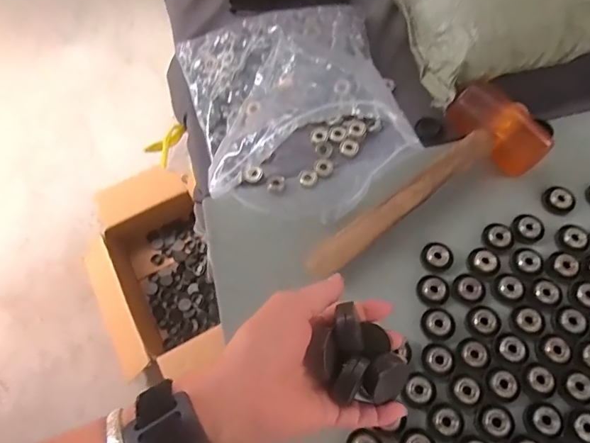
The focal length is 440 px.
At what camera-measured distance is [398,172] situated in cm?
45.8

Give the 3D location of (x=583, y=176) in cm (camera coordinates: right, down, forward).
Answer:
(32.3, -5.0, 49.0)

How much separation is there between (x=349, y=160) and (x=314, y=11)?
0.670 feet

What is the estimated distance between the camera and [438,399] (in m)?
0.40

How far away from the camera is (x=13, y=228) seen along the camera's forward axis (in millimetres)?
1339

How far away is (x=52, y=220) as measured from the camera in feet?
4.49

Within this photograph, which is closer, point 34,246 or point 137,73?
point 34,246

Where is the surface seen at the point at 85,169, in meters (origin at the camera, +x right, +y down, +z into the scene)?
(-0.654, -0.161, 1.392)

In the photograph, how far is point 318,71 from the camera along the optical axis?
21.14 inches

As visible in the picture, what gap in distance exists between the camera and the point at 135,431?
0.22 meters

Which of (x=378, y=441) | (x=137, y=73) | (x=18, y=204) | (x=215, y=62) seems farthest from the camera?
(x=137, y=73)

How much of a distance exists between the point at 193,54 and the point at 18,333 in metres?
1.00

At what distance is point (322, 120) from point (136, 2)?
58.03 inches

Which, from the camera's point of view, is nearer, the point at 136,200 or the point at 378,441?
the point at 378,441

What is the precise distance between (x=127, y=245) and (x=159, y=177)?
0.20m

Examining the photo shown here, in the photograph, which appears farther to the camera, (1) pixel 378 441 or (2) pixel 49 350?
(2) pixel 49 350

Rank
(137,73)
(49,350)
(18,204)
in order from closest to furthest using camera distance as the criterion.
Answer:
(49,350) < (18,204) < (137,73)

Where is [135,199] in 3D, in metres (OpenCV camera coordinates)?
(-0.432, -0.059, 1.201)

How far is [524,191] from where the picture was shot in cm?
48.7

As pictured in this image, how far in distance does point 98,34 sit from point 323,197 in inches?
62.04

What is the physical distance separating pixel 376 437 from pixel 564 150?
0.38 metres

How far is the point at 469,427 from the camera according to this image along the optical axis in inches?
15.26

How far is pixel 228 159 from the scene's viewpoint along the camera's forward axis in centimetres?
43.5
